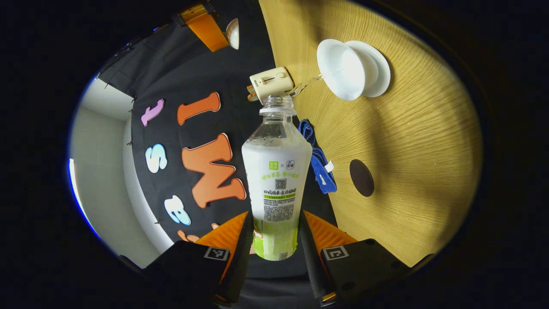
Question: Estimate how far from the lens the surface at (x=375, y=149) is. Roughly is fine.
Answer: Approx. 22 centimetres

Question: Please tell me the depth of the surface at (x=275, y=167) as seen from the camera. Roughly is fine.
Answer: Approx. 9 centimetres

Question: depth of the surface at (x=239, y=98) relative to the surface at (x=350, y=148), how much more
Roughly is fine.
Answer: Approx. 29 centimetres

Question: What's nearer the camera in this picture, the surface at (x=296, y=230) or the surface at (x=366, y=216)?
Answer: The surface at (x=296, y=230)

Question: How far into the scene is the surface at (x=260, y=210), counting from the camera? Roughly is fine.
Answer: Approx. 11 centimetres

